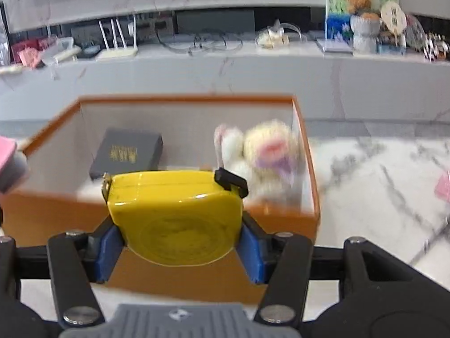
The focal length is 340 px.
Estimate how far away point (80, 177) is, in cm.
46.0
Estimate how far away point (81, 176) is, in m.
0.46
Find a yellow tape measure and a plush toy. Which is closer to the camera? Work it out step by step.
Yellow tape measure: pixel (175, 218), depth: about 11.5 cm
Plush toy: pixel (264, 154), depth: about 29.3 cm
Compare the depths: 11.5 < 29.3
Answer: yellow tape measure
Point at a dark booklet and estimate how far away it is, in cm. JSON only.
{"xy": [126, 152], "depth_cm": 40.2}
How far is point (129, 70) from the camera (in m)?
1.53
